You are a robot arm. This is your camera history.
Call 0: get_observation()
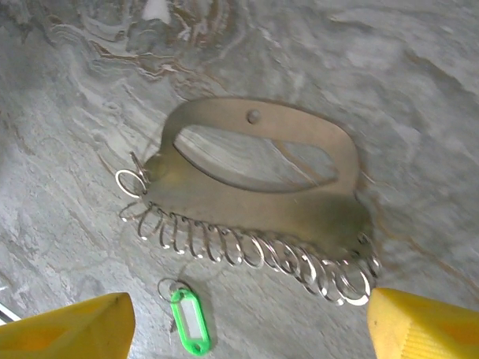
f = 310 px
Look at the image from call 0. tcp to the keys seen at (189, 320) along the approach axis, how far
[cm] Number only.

8.3

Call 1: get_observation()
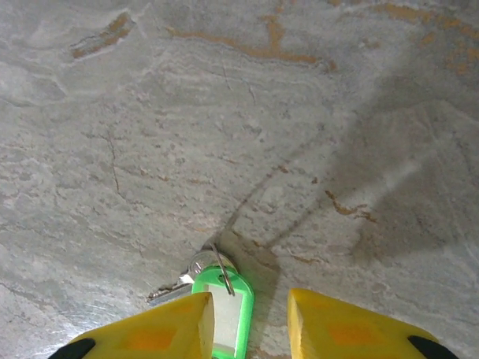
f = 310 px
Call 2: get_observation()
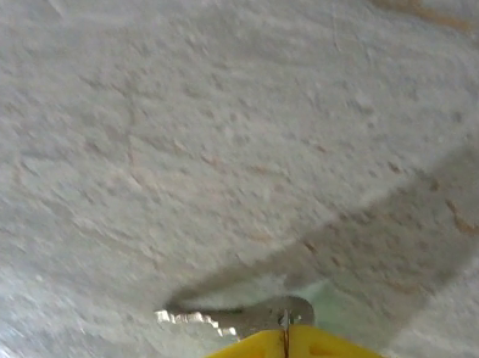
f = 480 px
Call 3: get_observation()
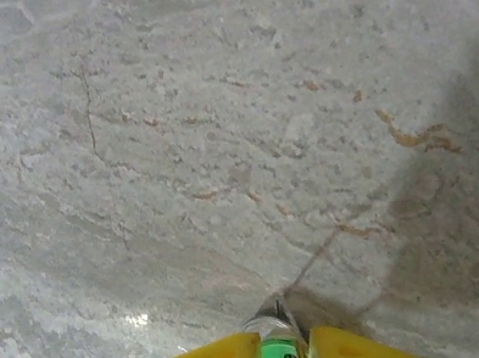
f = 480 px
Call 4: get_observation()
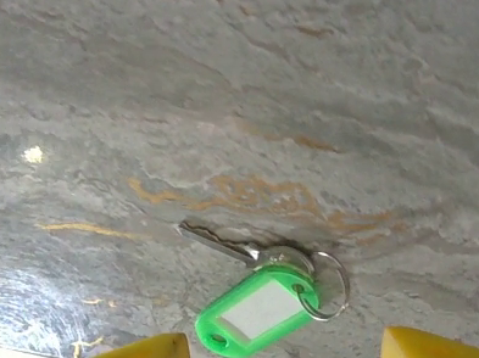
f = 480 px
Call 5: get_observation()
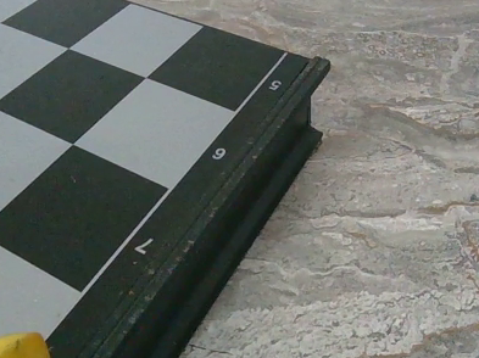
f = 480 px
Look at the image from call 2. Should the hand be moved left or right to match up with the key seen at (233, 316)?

left

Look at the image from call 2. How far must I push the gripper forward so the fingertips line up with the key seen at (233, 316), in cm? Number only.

2.4

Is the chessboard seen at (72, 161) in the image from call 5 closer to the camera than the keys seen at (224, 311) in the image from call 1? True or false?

False.

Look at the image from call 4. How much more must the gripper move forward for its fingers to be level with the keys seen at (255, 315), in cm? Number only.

4.6

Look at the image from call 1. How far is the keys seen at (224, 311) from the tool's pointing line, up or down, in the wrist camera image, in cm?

down by 1.3

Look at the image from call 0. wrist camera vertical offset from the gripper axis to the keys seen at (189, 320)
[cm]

down by 9.9

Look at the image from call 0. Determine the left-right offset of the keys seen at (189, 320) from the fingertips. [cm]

left by 4.1

